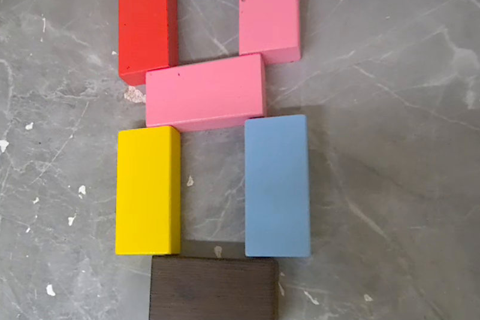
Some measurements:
**Suppose a robot must pull the yellow block at (150, 146), not push it, so it lines up with the image centre. Which side of the yellow block at (150, 146) should the gripper hold, right or left?**
Right.

**Suppose the image is cut down the middle and the two halves trade places. Would the yellow block at (150, 146) then sit in the right-hand half?**
Yes.

